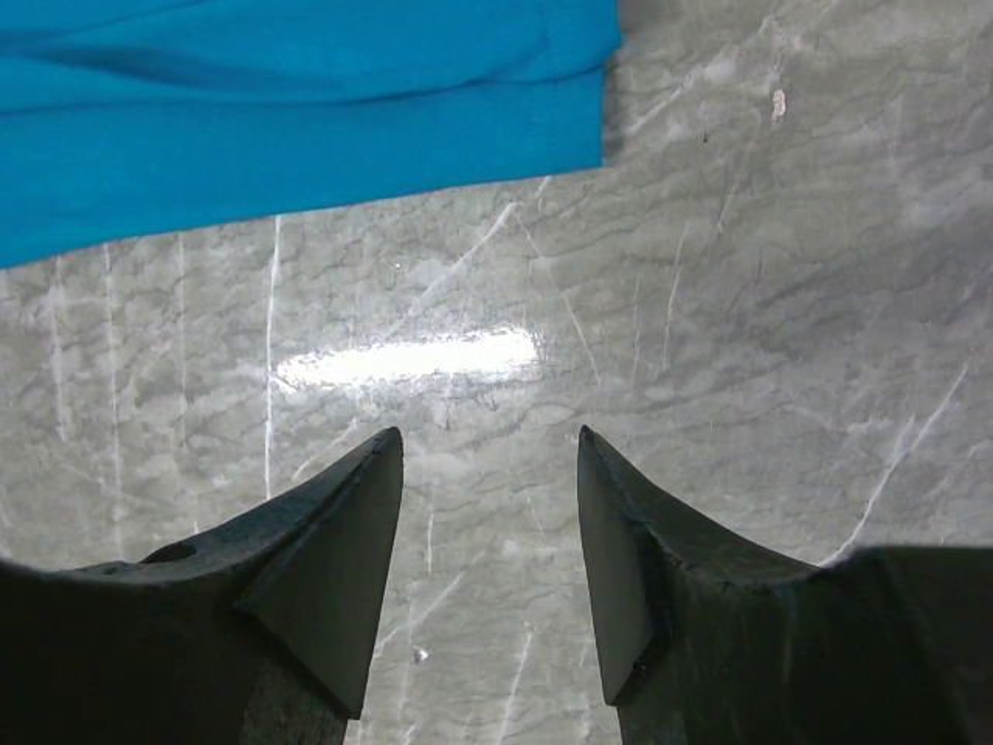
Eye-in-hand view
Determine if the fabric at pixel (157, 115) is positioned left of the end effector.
yes

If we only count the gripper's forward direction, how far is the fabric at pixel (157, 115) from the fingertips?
about 124 millimeters

